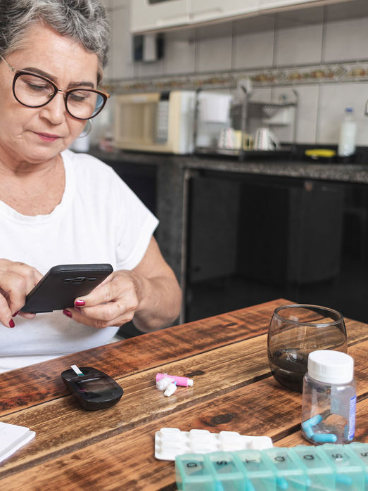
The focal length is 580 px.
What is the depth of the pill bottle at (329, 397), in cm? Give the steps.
Edge pixels: (331, 350), (327, 443)
Physical span: about 11.0 cm
Span in pixels = sqrt((331 - 327)^2 + (443 - 350)^2) = 93 px
Distance from the camera = focal length * physical span / span in pixels = 580 * 11.0 / 93 = 68.6 cm
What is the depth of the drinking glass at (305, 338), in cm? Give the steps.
Edge pixels: (300, 304), (300, 391)
Physical span: about 12.4 cm
Span in pixels = 391 - 304 = 87 px
Distance from the camera = focal length * physical span / span in pixels = 580 * 12.4 / 87 = 82.7 cm
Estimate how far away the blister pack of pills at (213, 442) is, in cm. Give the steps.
Edge pixels: (154, 444), (272, 444)
Physical span: about 13.5 cm
Span in pixels = 272 - 154 = 118 px
Distance from the camera = focal length * physical span / span in pixels = 580 * 13.5 / 118 = 66.4 cm
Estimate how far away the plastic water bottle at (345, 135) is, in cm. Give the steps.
Edge pixels: (351, 107), (345, 157)
Physical span: about 22.1 cm
Span in pixels = sqrt((351 - 345)^2 + (157 - 107)^2) = 50 px
Distance from the camera = focal length * physical span / span in pixels = 580 * 22.1 / 50 = 256.4 cm
